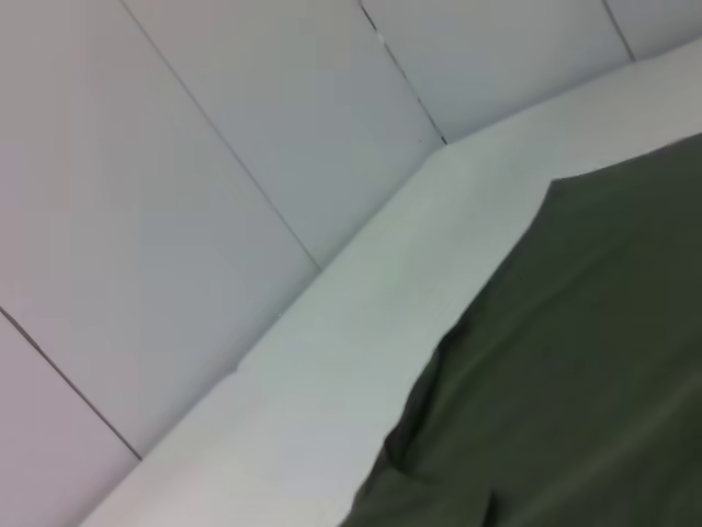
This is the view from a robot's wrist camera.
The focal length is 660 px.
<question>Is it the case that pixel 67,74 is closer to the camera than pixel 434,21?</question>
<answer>yes</answer>
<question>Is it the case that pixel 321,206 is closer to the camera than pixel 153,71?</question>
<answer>no</answer>
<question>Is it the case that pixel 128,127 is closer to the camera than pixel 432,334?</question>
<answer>no</answer>
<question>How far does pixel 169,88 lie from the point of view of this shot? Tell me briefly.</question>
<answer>The distance between the lens and pixel 169,88 is 936 millimeters.</answer>
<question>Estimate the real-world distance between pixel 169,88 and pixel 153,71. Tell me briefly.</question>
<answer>The distance of pixel 169,88 from pixel 153,71 is about 30 millimeters.</answer>
